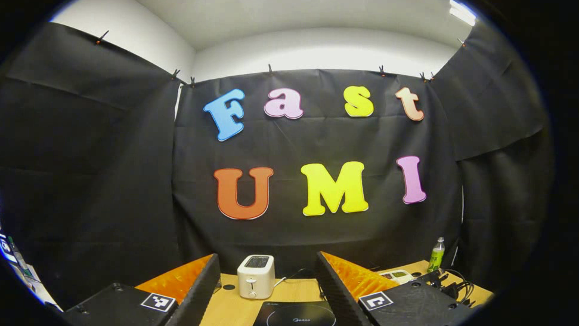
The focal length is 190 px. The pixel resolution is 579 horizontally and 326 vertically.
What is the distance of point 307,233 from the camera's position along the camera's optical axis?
2.821ft

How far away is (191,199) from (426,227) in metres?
1.302

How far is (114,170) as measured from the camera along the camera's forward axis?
1.811 ft

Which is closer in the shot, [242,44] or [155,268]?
[155,268]

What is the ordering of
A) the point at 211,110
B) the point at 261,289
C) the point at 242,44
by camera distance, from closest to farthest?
the point at 261,289 < the point at 211,110 < the point at 242,44

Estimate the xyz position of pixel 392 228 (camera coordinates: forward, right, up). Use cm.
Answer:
(82.4, 53.7, -37.0)

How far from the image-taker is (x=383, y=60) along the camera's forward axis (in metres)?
1.659

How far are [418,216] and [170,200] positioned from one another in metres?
1.312

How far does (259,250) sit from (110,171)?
2.684ft

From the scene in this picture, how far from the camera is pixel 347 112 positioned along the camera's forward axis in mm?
1067

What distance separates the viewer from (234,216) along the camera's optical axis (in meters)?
0.884

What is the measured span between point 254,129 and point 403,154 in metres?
0.863

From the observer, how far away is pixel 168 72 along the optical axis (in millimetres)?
952

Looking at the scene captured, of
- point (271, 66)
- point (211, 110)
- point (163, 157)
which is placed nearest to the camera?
point (163, 157)

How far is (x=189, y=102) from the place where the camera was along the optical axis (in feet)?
3.452

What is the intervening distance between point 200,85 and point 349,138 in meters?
1.037

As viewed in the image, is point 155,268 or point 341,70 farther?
point 341,70

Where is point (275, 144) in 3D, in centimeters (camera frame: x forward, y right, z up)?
(101.0, -7.2, 11.4)

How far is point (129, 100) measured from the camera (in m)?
0.657

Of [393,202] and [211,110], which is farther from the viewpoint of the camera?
[211,110]

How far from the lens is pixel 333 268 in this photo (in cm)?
11.2

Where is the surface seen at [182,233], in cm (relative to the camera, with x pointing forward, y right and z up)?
(82.2, -55.5, -41.9)

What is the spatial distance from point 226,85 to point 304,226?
108.1 centimetres
